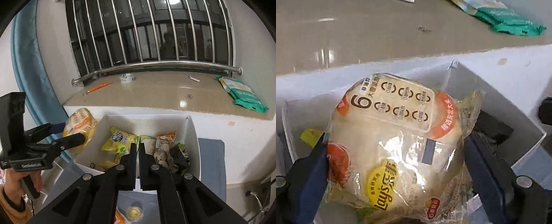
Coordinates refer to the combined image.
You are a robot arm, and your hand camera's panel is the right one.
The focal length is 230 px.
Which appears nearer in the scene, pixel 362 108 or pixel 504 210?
pixel 504 210

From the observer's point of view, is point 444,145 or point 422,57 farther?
point 422,57

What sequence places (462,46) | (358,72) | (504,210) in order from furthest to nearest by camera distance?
1. (462,46)
2. (358,72)
3. (504,210)

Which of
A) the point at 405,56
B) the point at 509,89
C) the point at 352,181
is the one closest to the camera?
the point at 352,181

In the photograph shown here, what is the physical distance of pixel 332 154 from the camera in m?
0.097

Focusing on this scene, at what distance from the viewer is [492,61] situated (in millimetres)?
476

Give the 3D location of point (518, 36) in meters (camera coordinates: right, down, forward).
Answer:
(0.298, -0.200, 0.560)

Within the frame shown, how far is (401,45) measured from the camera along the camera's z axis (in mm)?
396

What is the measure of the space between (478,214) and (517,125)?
0.142 metres

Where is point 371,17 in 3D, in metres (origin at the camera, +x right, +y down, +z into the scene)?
(-0.098, -0.215, 0.480)

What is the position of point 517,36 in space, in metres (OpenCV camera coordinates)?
(0.290, -0.200, 0.556)

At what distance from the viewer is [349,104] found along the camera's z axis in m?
0.106

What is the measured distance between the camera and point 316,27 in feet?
1.328

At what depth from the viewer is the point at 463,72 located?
0.373 meters

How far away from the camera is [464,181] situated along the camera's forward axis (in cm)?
11.4

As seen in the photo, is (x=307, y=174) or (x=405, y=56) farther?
(x=405, y=56)

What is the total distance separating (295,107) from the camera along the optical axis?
0.255m

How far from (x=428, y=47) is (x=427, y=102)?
0.313 meters

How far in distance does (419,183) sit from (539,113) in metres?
0.119

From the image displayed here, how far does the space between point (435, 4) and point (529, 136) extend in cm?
51.6

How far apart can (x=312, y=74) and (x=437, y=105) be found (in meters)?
0.247

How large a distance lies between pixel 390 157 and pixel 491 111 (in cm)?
28.0

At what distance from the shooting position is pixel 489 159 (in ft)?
0.303
